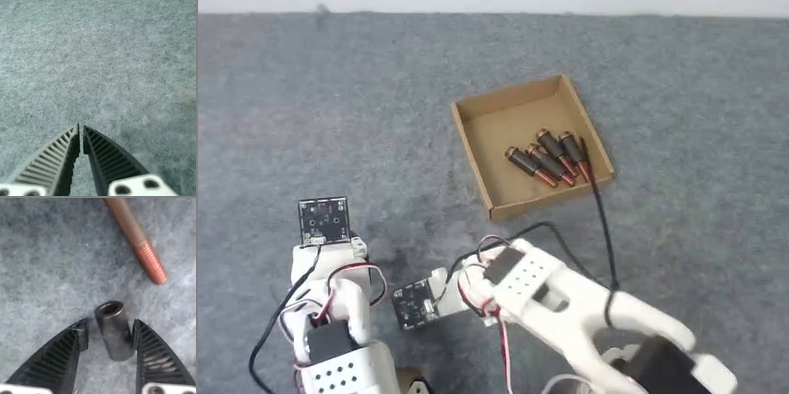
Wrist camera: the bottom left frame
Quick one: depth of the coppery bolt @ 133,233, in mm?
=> Depth: 111 millimeters.
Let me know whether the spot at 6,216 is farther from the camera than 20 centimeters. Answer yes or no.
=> No
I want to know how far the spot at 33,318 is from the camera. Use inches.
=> The depth is 5.1 inches.
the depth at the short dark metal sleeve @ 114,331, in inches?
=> It's 4.7 inches away.
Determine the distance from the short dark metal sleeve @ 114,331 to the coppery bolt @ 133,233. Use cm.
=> roughly 5.8 centimeters
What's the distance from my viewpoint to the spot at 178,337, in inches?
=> About 5.5 inches from the camera.
